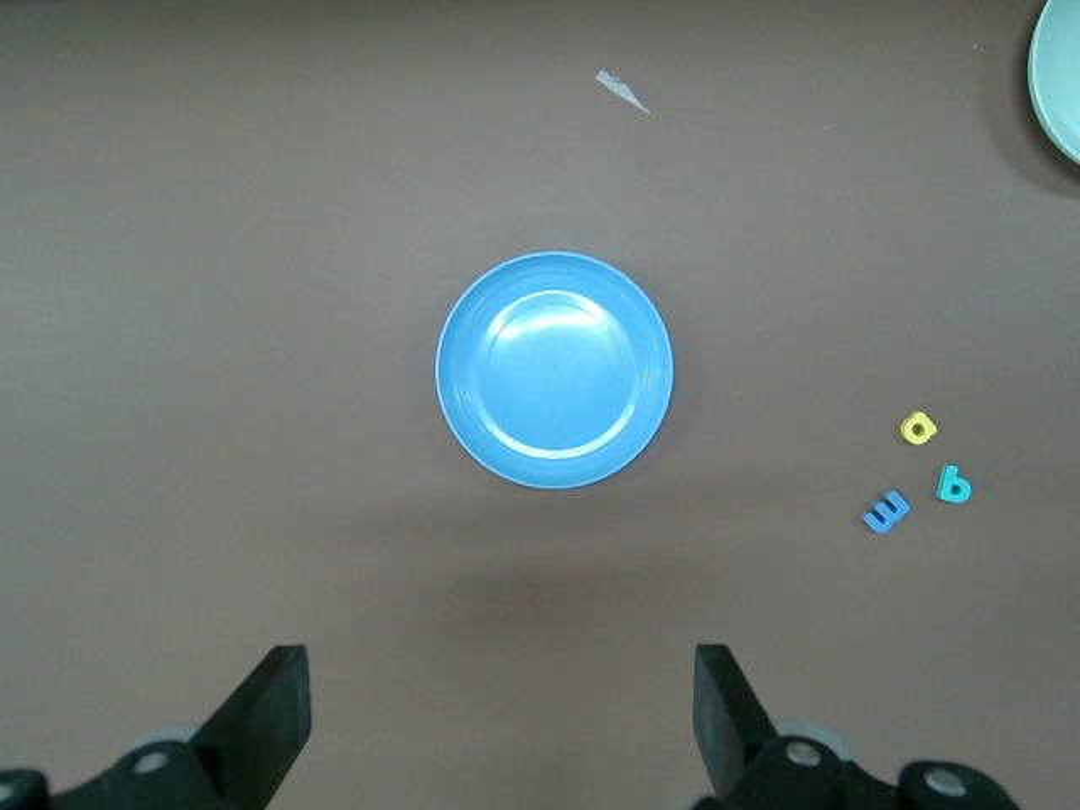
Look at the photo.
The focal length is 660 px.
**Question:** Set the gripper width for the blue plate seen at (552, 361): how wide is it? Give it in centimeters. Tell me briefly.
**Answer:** The blue plate seen at (552, 361) is approximately 19.7 centimeters in width.

